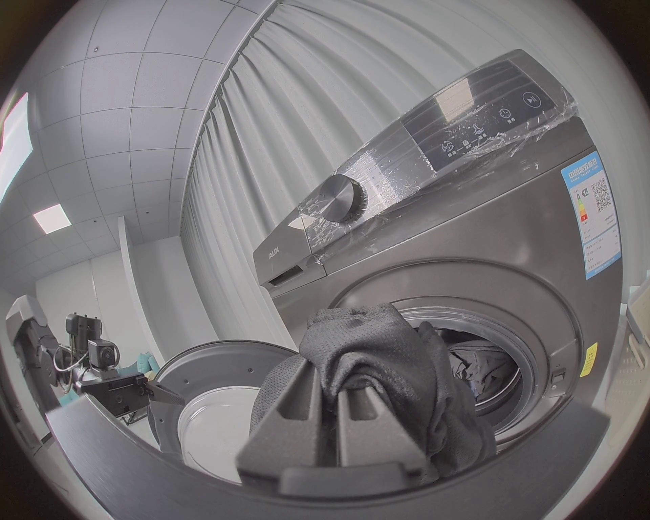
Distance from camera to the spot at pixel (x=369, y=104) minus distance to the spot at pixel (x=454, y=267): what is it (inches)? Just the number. 16.2
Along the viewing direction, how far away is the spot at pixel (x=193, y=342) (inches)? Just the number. 114.7
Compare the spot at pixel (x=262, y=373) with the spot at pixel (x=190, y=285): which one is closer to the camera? spot at pixel (x=262, y=373)
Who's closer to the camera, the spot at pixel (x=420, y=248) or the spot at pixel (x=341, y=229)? spot at pixel (x=420, y=248)
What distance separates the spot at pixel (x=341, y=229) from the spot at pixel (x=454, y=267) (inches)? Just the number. 5.5
